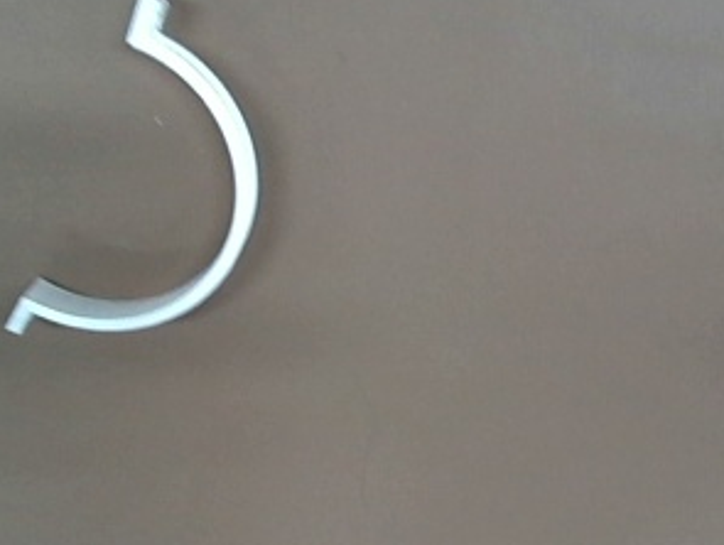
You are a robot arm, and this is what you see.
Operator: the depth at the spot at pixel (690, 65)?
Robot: 488 millimeters
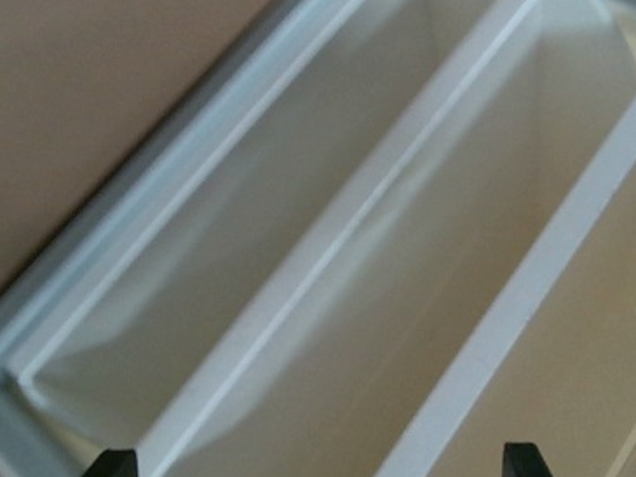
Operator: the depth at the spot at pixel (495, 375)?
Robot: 195 millimeters
